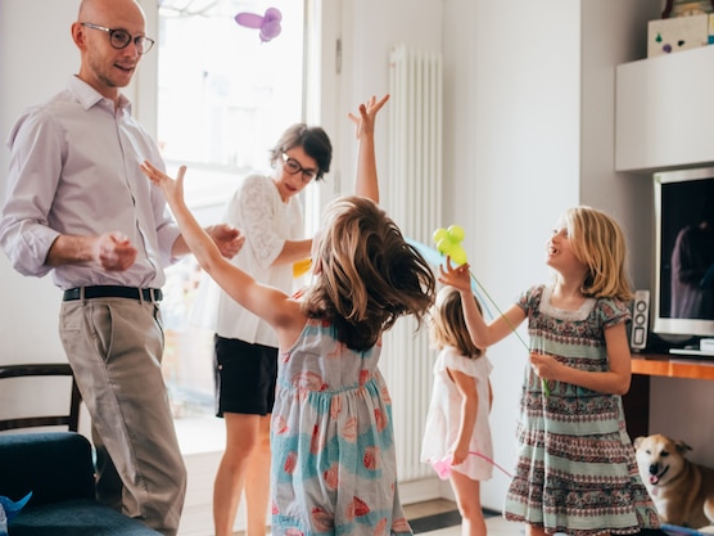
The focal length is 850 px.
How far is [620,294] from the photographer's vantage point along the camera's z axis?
2.74 m

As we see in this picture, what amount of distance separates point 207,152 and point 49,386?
3.85ft

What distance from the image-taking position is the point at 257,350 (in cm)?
288

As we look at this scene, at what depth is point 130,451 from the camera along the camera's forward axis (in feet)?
6.67

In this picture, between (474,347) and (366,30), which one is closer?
(474,347)

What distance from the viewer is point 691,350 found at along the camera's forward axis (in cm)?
355

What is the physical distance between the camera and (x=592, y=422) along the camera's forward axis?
2.65 meters

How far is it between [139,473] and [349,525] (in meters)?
0.53

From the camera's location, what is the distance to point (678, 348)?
143 inches

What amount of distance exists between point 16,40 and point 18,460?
156cm

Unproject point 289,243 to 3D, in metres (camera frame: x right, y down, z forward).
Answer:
(-0.23, -0.08, 2.90)

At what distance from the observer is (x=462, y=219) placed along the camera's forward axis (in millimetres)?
4249

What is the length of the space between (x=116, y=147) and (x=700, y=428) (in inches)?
115

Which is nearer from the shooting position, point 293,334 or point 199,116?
point 293,334

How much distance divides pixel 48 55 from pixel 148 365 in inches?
59.8

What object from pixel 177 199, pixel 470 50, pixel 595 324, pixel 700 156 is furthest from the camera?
pixel 470 50

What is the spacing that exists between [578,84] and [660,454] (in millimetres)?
1621

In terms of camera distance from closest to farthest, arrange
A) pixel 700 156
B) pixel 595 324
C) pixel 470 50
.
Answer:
pixel 595 324
pixel 700 156
pixel 470 50

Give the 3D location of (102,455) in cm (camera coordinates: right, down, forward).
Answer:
(-68, 50, 229)

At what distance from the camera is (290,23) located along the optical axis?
12.9 feet

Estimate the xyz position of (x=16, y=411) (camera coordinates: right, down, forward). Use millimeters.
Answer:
(-1186, 500, 2968)

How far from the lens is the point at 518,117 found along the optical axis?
4.02 m

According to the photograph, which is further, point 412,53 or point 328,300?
point 412,53
